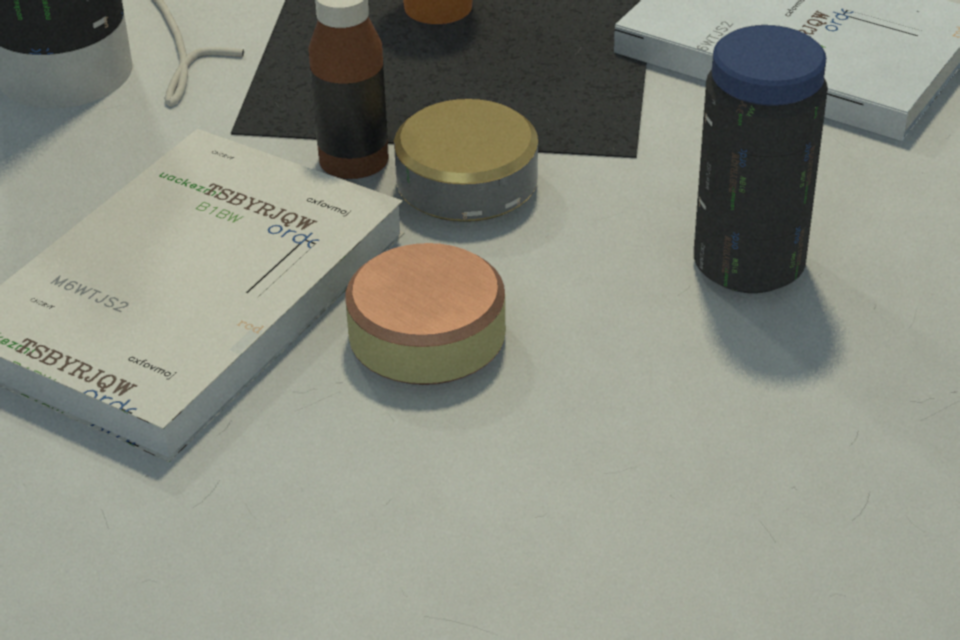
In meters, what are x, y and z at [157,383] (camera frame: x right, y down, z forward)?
(-0.164, 0.032, 0.923)

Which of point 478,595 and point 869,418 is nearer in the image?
point 478,595

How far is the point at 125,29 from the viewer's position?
1.177 m

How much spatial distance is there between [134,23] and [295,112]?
6.55 inches

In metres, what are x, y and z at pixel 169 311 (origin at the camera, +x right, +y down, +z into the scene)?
(-0.166, -0.005, 0.966)

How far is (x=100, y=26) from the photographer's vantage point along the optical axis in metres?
1.143

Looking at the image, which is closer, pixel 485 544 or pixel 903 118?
pixel 485 544

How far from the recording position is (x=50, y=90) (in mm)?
1154

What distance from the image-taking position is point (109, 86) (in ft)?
3.843

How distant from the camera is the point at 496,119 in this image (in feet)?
3.537

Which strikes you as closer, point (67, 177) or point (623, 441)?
point (623, 441)

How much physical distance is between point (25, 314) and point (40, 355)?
0.036 metres

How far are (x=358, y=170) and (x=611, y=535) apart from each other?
12.76 inches

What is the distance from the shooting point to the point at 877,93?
3.667 ft

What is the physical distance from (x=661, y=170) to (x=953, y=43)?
0.221 metres

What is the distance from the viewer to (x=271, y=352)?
38.14 inches

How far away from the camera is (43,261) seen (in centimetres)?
100.2

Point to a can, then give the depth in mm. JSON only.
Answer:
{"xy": [466, 160], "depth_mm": 1046}
